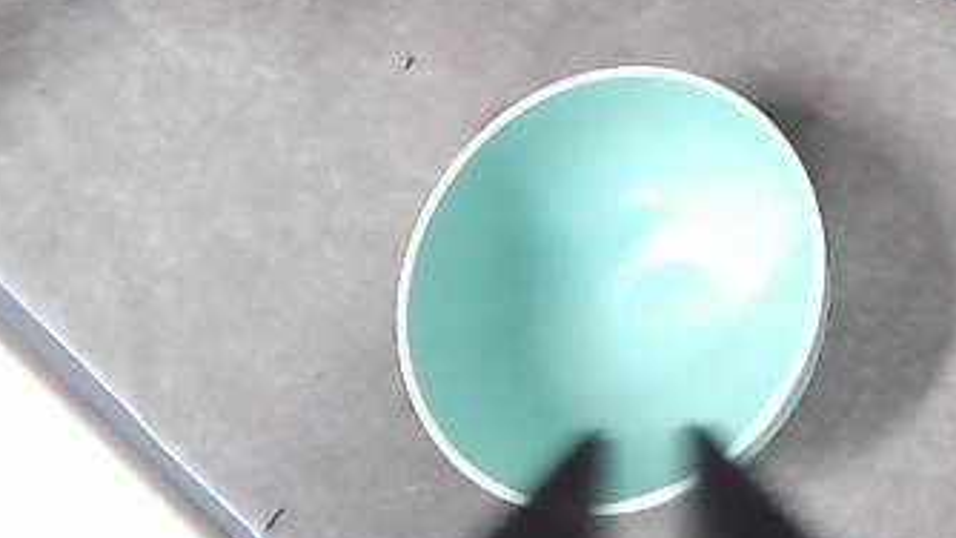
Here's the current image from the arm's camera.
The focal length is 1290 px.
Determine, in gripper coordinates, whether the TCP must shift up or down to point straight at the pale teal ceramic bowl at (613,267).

down

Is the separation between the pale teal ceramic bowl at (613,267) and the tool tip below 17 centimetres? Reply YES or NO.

NO

